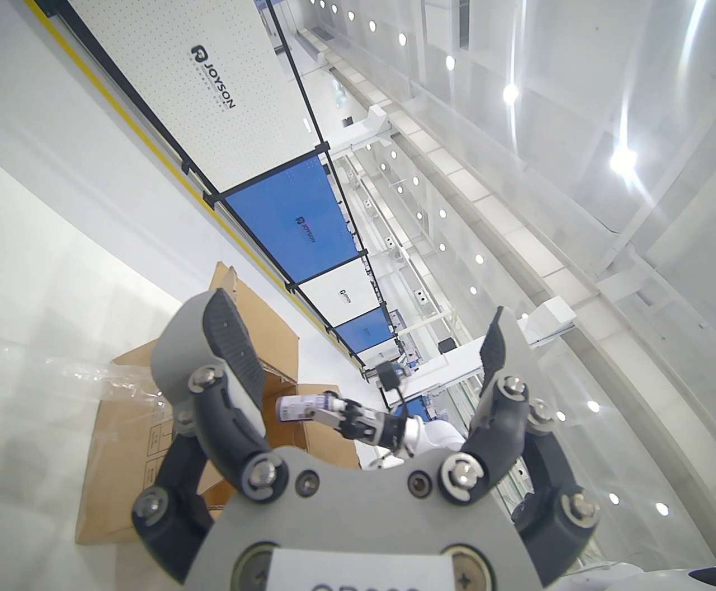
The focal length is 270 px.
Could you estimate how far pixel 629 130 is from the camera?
14.680ft

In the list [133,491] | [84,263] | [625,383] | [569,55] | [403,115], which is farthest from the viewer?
[403,115]

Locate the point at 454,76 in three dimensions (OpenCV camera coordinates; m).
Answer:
(2.504, -6.150, 7.205)

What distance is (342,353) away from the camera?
16.062ft

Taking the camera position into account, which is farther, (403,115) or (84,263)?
(403,115)

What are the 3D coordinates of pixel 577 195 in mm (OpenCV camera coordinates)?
(4946, -2340, 5983)

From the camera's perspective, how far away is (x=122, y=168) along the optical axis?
1.433m

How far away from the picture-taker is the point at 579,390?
21.464 ft

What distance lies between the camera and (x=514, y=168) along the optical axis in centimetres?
694.5

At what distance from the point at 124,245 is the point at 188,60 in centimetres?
129.2

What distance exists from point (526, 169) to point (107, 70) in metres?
7.942

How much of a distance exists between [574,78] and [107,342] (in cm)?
768.3

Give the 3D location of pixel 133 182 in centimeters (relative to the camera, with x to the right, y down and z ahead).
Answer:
(-134.8, -66.0, 148.0)

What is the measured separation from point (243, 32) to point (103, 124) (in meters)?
1.006

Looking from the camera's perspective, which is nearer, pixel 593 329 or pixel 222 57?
pixel 222 57

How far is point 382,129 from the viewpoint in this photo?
9.333m

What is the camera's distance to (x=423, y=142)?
8788mm

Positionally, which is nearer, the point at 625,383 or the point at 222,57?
the point at 222,57

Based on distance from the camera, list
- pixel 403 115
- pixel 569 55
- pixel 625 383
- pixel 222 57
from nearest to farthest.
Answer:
pixel 222 57 → pixel 569 55 → pixel 625 383 → pixel 403 115

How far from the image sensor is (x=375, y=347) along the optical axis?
5.489 m

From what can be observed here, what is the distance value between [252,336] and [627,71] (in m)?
7.092

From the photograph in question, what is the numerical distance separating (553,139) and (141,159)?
7.613 metres

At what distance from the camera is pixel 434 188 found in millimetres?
8879
